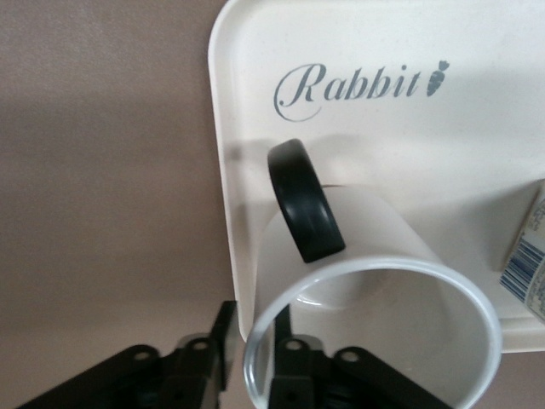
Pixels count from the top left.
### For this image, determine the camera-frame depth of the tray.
167 mm

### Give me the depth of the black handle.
111 mm

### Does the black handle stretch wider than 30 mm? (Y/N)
N

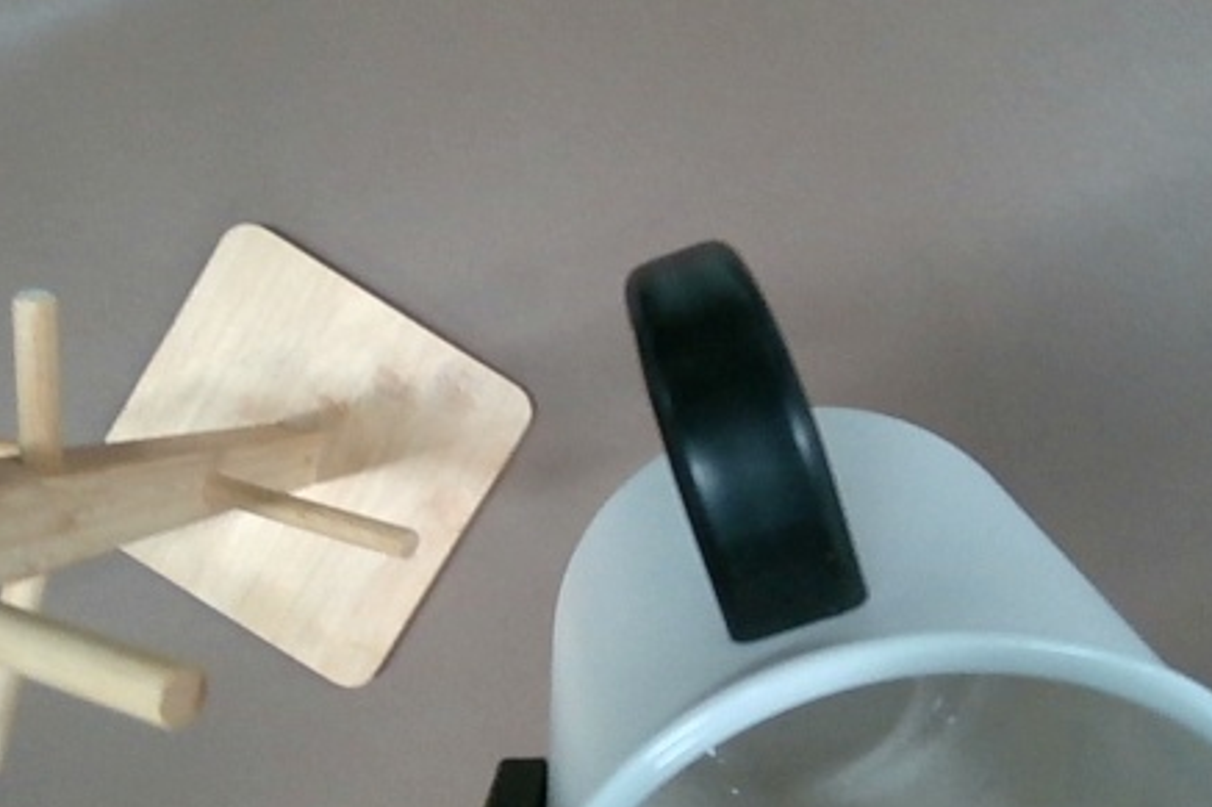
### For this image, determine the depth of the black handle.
117 mm

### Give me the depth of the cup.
202 mm

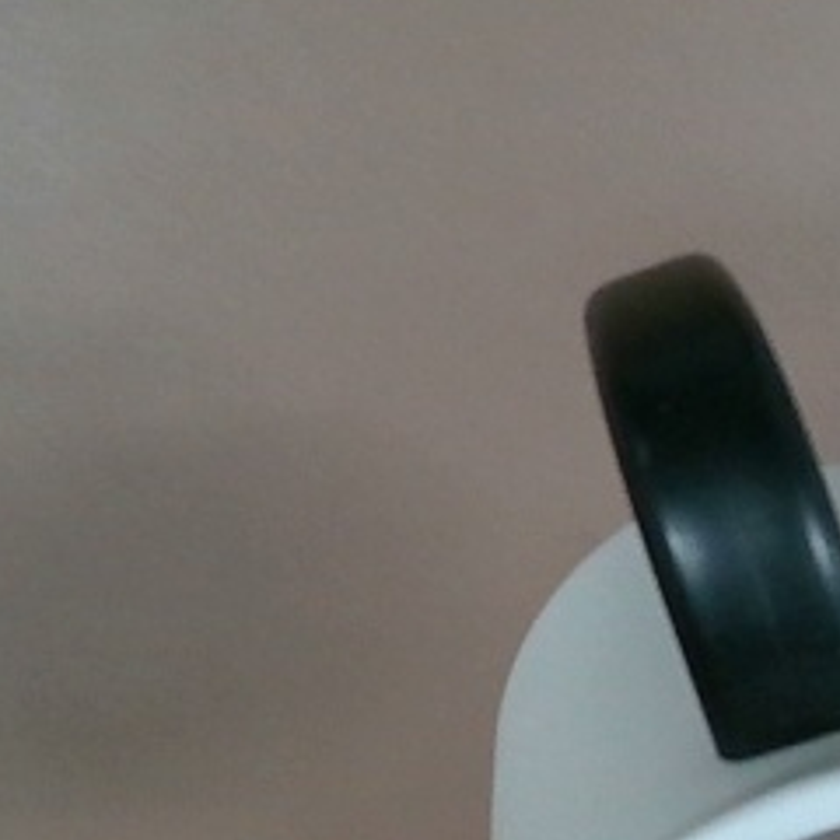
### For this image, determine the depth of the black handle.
118 mm

